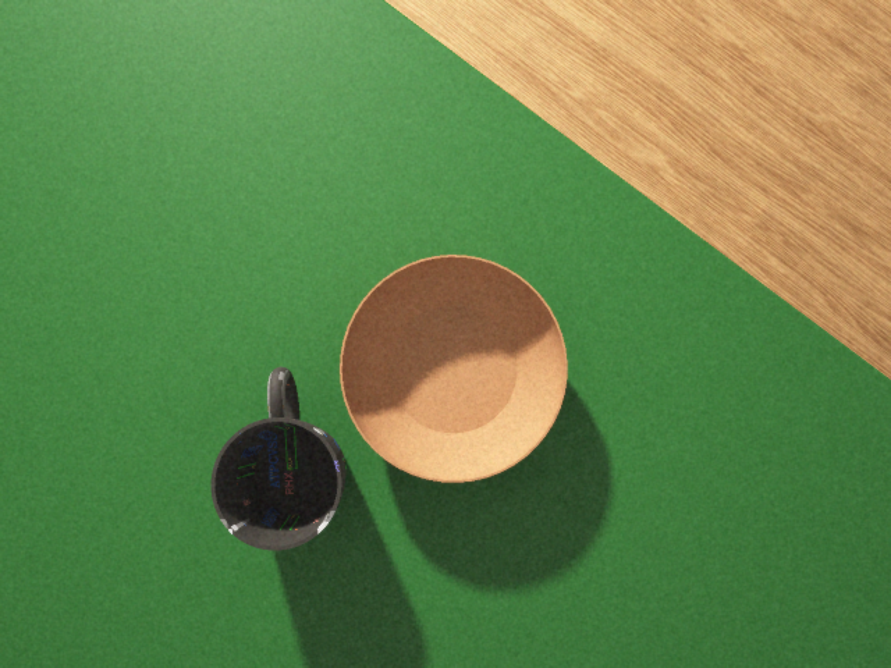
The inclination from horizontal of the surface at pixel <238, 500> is 83 degrees.
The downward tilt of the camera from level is 85 degrees.
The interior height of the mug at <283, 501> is 0.054 metres.
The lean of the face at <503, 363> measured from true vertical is 90 degrees.
